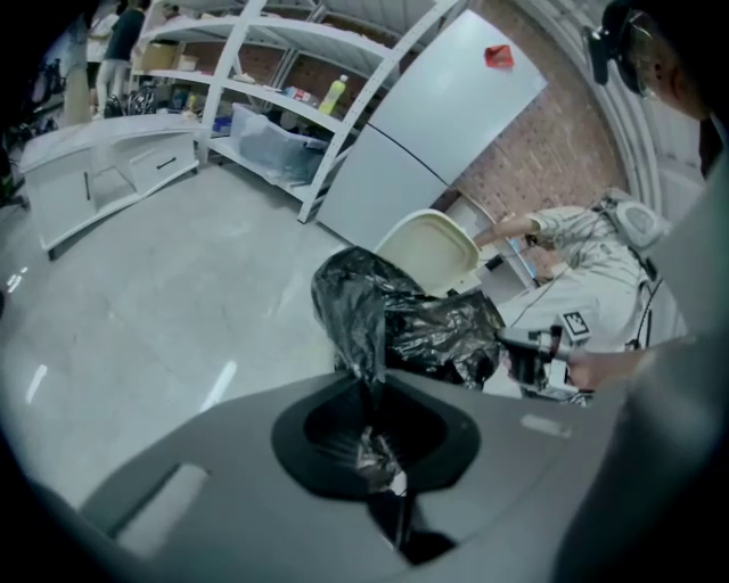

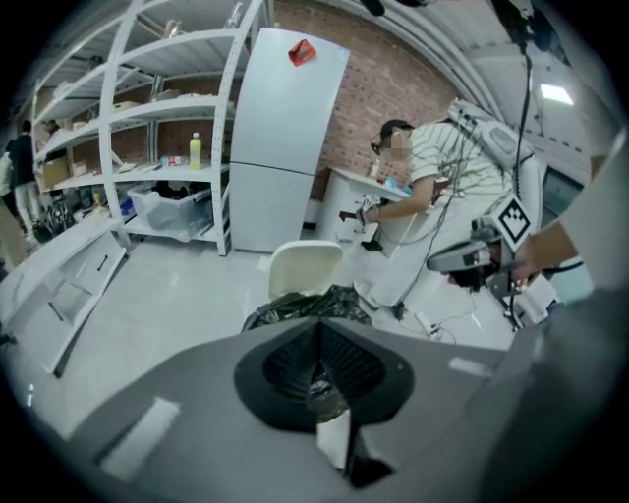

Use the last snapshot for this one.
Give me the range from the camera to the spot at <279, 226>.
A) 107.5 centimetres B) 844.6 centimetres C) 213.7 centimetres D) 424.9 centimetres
A) 107.5 centimetres
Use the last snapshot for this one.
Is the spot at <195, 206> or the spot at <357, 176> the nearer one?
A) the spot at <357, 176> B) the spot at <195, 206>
B) the spot at <195, 206>
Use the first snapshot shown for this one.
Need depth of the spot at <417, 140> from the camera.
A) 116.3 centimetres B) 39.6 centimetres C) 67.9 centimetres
C) 67.9 centimetres
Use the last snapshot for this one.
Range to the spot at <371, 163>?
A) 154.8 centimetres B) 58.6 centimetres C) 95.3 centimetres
A) 154.8 centimetres
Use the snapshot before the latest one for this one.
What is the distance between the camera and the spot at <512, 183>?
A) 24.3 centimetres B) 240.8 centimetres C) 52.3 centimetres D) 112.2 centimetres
D) 112.2 centimetres
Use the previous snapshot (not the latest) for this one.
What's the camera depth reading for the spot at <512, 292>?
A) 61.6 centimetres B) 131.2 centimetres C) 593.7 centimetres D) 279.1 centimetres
B) 131.2 centimetres
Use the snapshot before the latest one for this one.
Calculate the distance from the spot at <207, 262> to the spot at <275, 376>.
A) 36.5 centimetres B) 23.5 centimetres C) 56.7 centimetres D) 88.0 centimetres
C) 56.7 centimetres
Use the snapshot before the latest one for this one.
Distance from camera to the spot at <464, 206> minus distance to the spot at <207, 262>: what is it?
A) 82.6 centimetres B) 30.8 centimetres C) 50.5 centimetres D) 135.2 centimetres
C) 50.5 centimetres
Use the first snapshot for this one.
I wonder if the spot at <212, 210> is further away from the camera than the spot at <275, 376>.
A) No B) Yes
B) Yes
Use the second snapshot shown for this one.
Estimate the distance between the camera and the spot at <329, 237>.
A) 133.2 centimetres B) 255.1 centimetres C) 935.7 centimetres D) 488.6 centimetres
A) 133.2 centimetres
